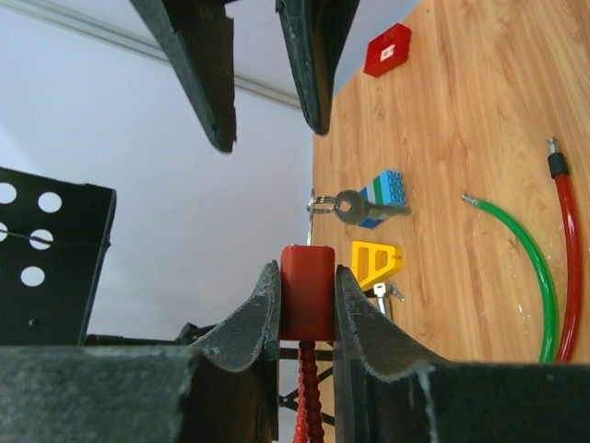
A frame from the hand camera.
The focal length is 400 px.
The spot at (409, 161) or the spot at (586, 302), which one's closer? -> spot at (586, 302)
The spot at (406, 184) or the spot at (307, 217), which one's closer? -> spot at (406, 184)
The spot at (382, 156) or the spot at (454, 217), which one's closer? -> spot at (454, 217)
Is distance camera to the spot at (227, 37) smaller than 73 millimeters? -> No.
